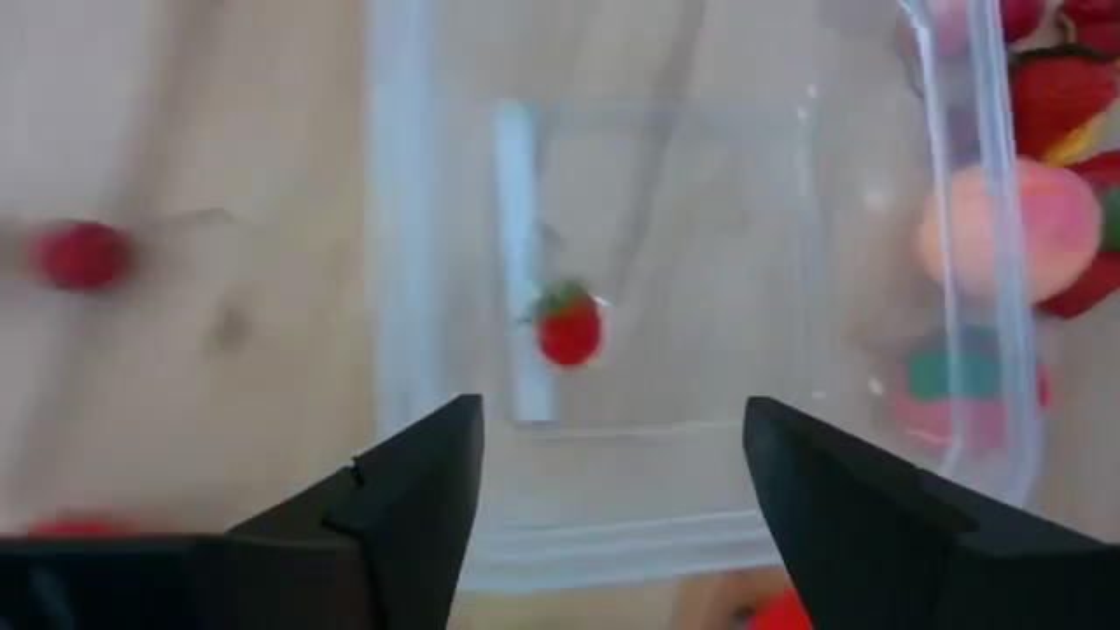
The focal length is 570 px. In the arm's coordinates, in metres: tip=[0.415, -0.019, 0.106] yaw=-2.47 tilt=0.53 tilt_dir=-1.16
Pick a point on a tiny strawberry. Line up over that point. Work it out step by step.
Tiny strawberry: at (567, 329)
Spot straight below the gripper: (555, 415)
Gap right in the picture ≈ 0.002 m
Gap up in the picture ≈ 0.028 m
Picture right, in the arm's axes = (cos(yaw), sin(yaw)) = (cos(-2.47), sin(-2.47)) = (-0.783, -0.622)
Picture up, in the arm's axes = (-sin(yaw), cos(yaw)) = (0.622, -0.783)
Move = gap right × picture right + gap up × picture up = 0.002 × (-0.783, -0.622) + 0.028 × (0.622, -0.783) = (0.016, -0.023) m
New position = tip + move = (0.415, -0.019) + (0.016, -0.023) = (0.431, -0.042) m
Length of the move = √(0.016² + (-0.023)²) = 0.028 m
Lined up to begin with (within 0.02 m)? 0.028 ≥ 0.02, so no
